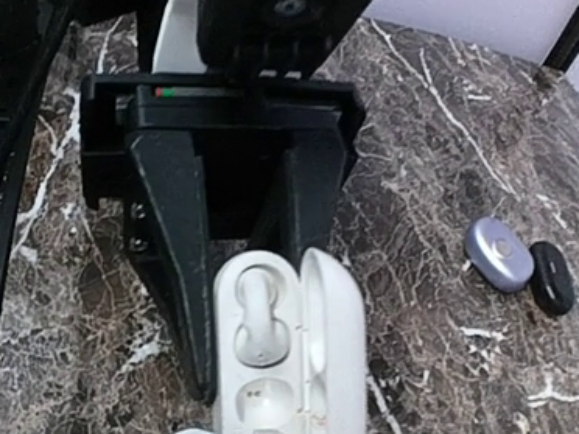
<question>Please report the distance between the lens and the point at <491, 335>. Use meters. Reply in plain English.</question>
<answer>Measured from the camera, the point at <491, 335> is 0.364 meters away.</answer>
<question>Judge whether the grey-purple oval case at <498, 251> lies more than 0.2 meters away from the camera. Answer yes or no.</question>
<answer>yes</answer>
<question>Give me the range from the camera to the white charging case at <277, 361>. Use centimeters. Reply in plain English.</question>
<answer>The white charging case at <277, 361> is at a depth of 13.9 centimeters.</answer>
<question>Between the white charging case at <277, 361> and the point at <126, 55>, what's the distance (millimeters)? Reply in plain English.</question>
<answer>The Euclidean distance from the white charging case at <277, 361> to the point at <126, 55> measures 374 millimeters.</answer>
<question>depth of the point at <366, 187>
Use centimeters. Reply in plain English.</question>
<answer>The camera is separated from the point at <366, 187> by 41.9 centimeters.</answer>
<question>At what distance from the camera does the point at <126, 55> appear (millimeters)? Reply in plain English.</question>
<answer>Along the camera's viewing axis, the point at <126, 55> is 437 millimeters out.</answer>
